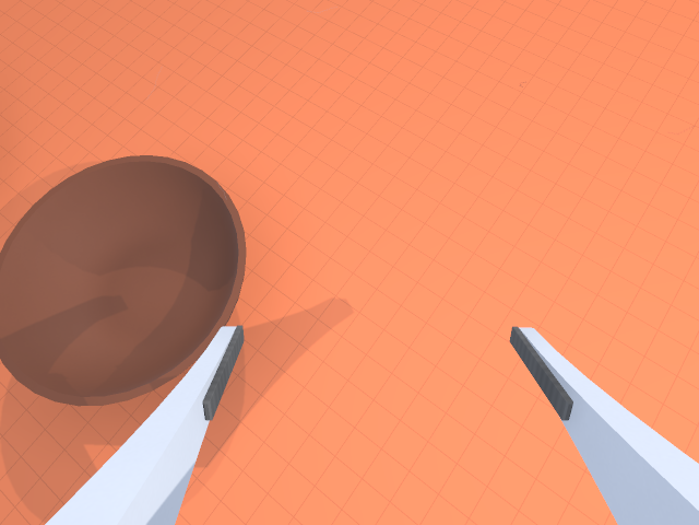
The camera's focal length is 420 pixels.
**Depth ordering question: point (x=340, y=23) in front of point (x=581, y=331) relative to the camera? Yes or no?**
No.

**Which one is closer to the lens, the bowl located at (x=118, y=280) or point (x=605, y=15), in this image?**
The bowl located at (x=118, y=280).

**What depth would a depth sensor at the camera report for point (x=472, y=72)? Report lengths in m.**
0.220 metres.

